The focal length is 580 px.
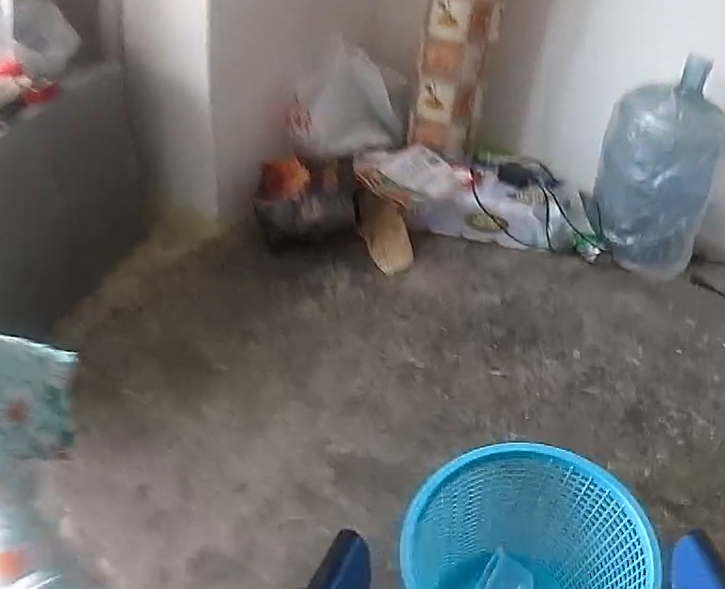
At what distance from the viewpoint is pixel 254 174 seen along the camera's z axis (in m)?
1.270

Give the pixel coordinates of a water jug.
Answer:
[660, 176]

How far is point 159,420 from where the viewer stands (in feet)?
2.822

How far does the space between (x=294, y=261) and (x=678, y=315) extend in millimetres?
792

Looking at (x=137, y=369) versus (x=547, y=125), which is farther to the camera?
(x=547, y=125)

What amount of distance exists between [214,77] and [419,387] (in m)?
0.718

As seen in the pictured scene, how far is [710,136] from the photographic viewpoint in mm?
975

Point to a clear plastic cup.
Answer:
(505, 584)

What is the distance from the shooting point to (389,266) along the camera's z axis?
1136mm

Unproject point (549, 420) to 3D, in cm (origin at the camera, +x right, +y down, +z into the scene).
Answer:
(29.2, 19.7, 85.7)

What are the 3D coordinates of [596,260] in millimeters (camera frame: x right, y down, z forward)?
(505, -85, 1190)

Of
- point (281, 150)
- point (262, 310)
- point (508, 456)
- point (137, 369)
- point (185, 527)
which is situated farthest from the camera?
point (281, 150)

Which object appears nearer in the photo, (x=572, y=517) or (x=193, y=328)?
(x=572, y=517)

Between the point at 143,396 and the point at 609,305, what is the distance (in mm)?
885

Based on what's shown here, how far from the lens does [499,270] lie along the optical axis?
1.143 m

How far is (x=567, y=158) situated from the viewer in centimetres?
137.3

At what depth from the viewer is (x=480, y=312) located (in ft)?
3.442

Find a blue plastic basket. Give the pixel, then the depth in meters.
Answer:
(590,523), 0.561 meters

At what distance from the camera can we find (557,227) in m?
1.166

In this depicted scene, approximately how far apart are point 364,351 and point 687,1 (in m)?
1.022
